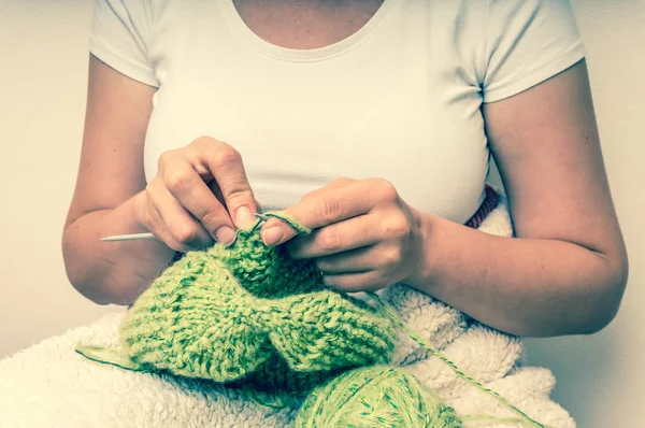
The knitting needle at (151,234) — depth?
Maybe 80.3 cm.
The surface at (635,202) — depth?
Maybe 108.8 cm.
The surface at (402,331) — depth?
Maybe 83.5 cm.
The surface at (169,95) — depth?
Maybe 90.7 cm.
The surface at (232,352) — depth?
Maybe 72.4 cm.
